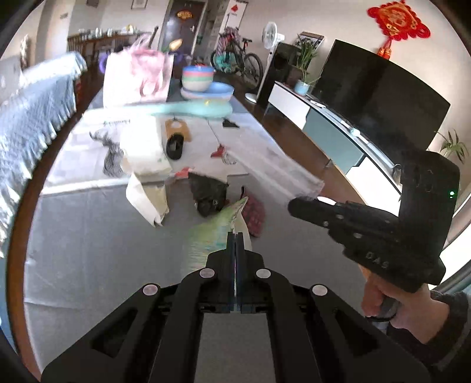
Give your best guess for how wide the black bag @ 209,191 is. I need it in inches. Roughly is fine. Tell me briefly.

2 in wide.

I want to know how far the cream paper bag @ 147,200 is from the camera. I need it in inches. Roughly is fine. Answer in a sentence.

The depth is 9 in.

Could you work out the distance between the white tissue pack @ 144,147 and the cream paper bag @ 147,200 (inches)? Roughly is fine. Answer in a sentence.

It's about 6 in.

